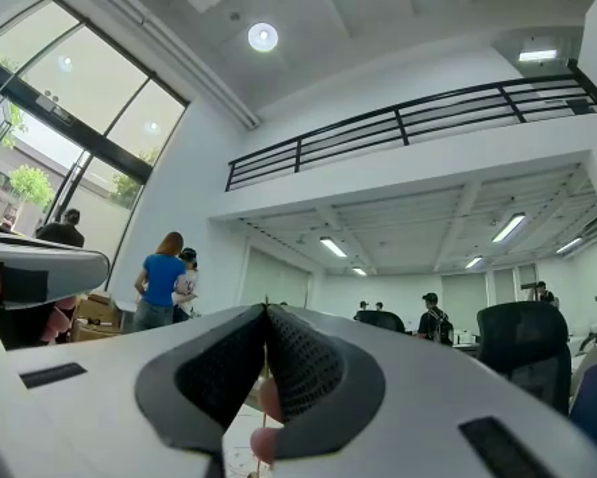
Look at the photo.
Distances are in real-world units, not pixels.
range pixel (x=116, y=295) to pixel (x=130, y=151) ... 2.11 m
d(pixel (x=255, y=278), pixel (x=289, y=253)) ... 1.32 m
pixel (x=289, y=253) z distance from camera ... 5.42 m
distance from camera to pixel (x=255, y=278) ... 4.42 m
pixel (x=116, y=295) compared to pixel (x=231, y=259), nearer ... pixel (x=116, y=295)
